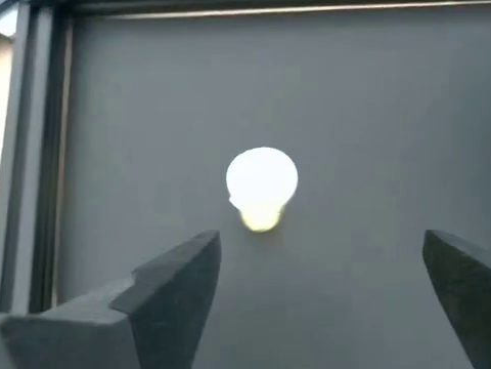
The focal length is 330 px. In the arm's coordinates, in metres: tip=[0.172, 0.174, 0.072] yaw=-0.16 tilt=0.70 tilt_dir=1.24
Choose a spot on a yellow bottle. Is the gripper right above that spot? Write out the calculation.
Yellow bottle: at (263, 187)
Going straight down, the gripper lands at: (285, 269)
Error right in the image ≈ -0.017 m
Error up in the image ≈ 0.029 m
Image right, in the arm's axes = (cos(yaw), sin(yaw)) = (cos(-0.16), sin(-0.16)) = (0.987, -0.159)
Image up, in the arm's axes = (-sin(yaw), cos(yaw)) = (0.159, 0.987)
Move = error right × image right + error up × image up = -0.017 × (0.987, -0.159) + 0.029 × (0.159, 0.987) = (-0.012, 0.031) m
Goal = tip + move = (0.172, 0.174) + (-0.012, 0.031) = (0.160, 0.205) m
Length of the move = √((-0.012)² + 0.031²) = 0.033 m
Lined up (within 0.02 m)? 0.033 ≥ 0.02, so no
